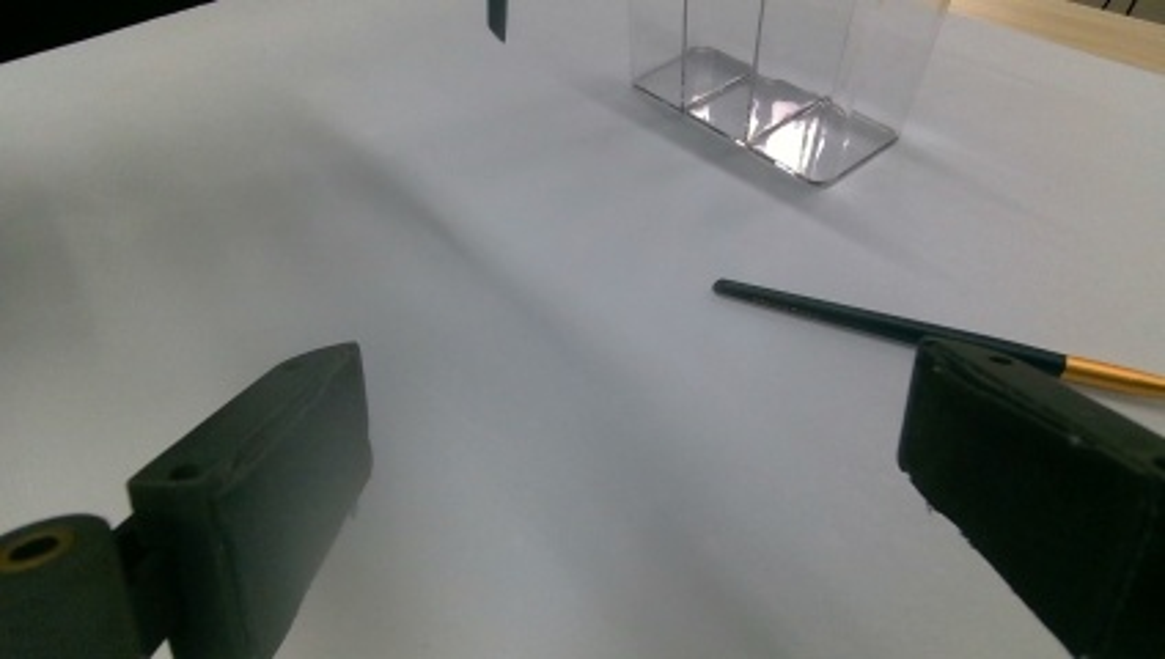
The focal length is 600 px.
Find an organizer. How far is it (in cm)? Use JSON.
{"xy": [789, 75], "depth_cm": 23.1}
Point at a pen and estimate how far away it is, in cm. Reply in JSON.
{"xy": [1078, 369], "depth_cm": 17.9}
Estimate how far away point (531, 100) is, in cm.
32.0
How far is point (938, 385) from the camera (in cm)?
8.4
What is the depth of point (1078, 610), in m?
0.067
